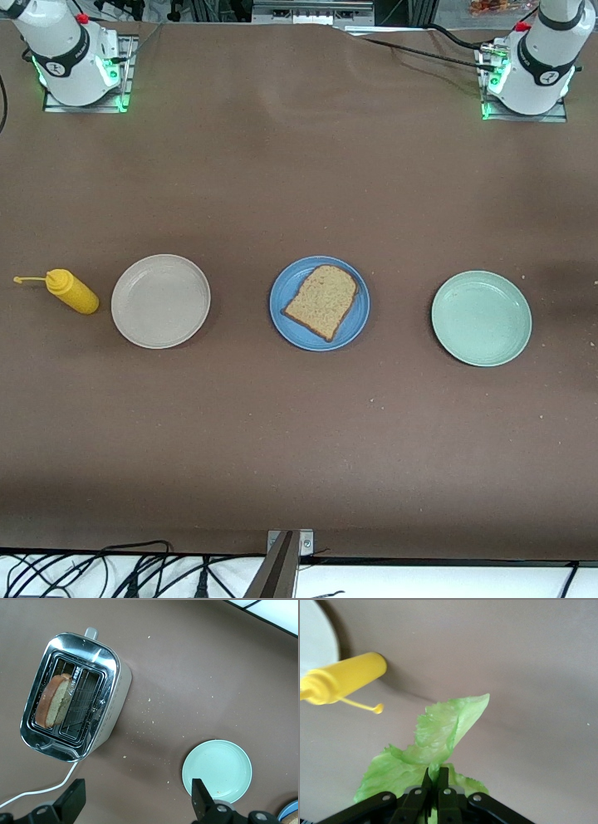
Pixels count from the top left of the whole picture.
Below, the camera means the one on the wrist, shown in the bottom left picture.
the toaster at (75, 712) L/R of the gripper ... Left.
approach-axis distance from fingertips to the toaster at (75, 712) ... 226mm.
